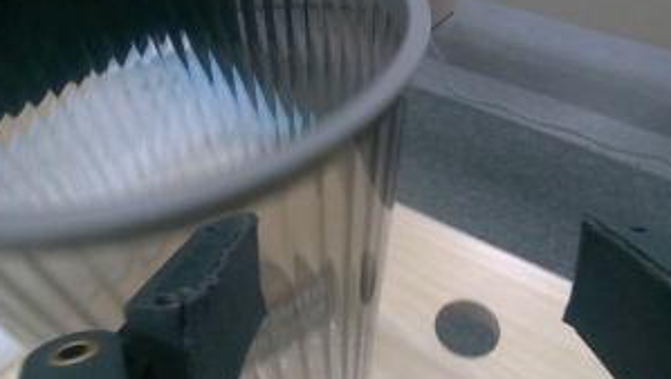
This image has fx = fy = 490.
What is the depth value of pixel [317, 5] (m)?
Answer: Its depth is about 0.248 meters.
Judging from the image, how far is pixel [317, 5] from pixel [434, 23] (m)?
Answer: I get 1.855 meters.
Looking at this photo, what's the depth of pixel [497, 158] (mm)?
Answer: That's 1432 millimeters.
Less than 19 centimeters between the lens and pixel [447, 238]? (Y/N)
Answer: N
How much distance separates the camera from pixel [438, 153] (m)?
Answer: I'd say 1.456 meters.
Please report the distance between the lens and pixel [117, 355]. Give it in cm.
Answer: 6.2 centimeters, roughly.
